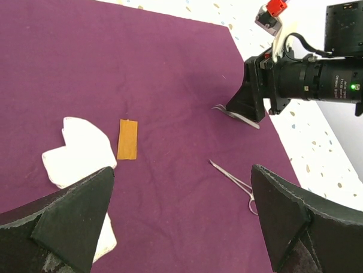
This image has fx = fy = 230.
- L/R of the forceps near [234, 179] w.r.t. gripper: right
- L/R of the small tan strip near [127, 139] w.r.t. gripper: left
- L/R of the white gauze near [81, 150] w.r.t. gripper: left
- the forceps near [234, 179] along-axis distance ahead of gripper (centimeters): 11.6
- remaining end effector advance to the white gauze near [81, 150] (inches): 3.3
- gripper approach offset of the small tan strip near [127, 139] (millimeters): 122
